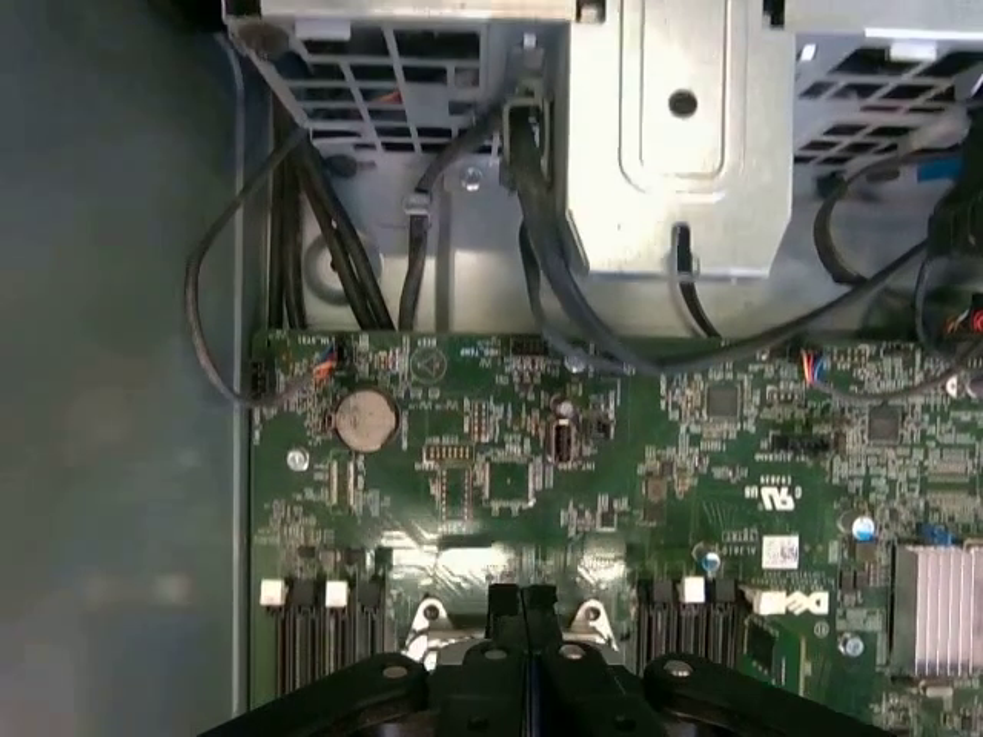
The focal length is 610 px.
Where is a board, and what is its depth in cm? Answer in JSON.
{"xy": [519, 469], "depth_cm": 21.0}
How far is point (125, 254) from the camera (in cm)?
13.3
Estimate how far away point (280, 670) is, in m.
0.21
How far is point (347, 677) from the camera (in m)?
0.10
